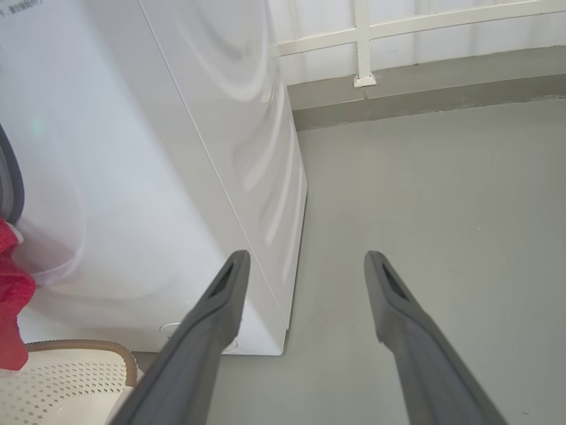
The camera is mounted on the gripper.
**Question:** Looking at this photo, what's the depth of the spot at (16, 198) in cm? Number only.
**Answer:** 28

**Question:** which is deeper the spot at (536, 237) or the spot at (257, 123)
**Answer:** spot at (536, 237)

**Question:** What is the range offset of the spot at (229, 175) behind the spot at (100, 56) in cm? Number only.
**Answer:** 13

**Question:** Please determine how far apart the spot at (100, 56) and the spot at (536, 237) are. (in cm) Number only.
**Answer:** 65

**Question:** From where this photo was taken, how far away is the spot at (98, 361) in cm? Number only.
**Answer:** 40

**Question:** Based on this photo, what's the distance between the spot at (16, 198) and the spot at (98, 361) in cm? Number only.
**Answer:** 25

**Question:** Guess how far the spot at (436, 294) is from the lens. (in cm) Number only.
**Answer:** 45

